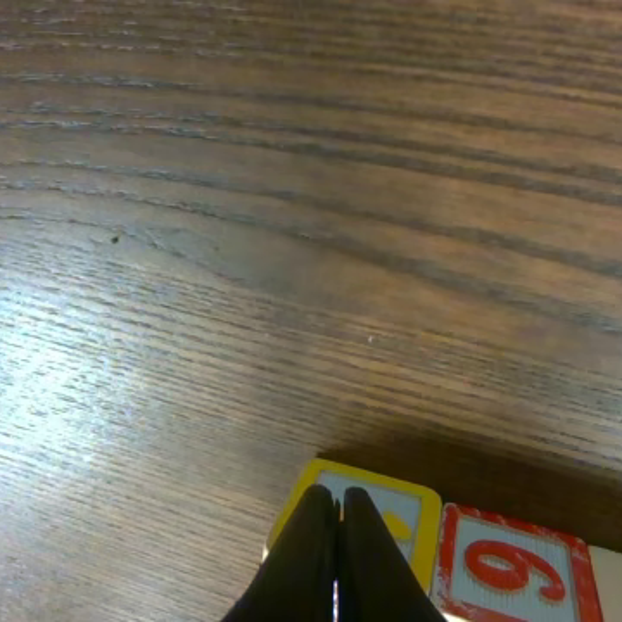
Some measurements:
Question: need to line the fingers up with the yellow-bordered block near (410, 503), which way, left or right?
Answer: Right.

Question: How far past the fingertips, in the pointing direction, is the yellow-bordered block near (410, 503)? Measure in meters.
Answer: 0.016 m.

